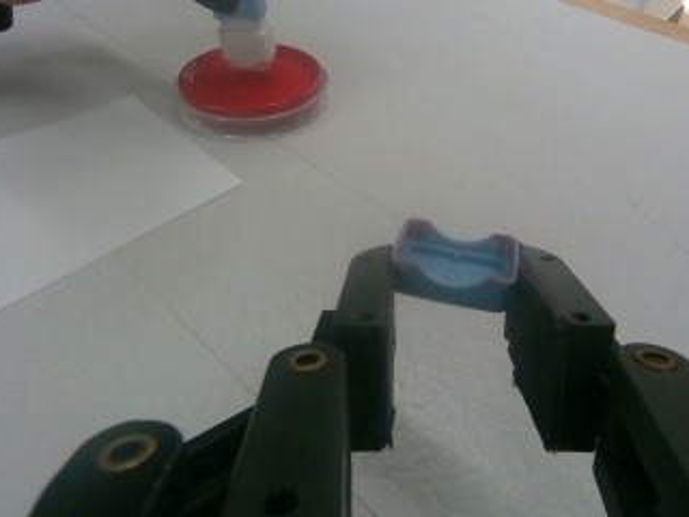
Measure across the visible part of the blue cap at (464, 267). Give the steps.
Actual size ≈ 2.3 cm
Edges: (391, 254), (516, 276)
Size in the image = √((516 − 391)² + (276 − 254)²) = 127 px
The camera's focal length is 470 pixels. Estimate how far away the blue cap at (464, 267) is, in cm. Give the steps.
Depth = focal length × actual size / size in the image = 470 × 2.3 / 127 = 8.5 cm
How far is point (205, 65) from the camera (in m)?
0.26
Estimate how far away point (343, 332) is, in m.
0.07
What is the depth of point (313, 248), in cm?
19.0
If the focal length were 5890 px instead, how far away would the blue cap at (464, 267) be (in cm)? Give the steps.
Depth = focal length × actual size / size in the image = 5890 × 2.3 / 127 = 106.7 cm
